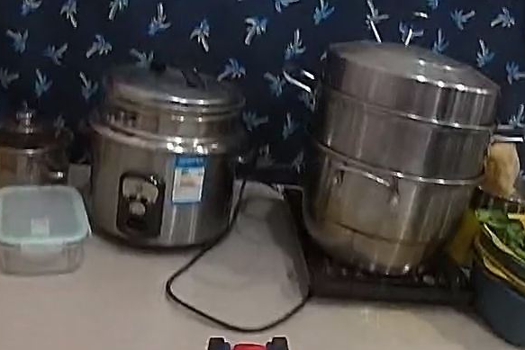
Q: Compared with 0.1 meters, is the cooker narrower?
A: No.
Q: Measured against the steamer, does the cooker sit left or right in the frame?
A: Left.
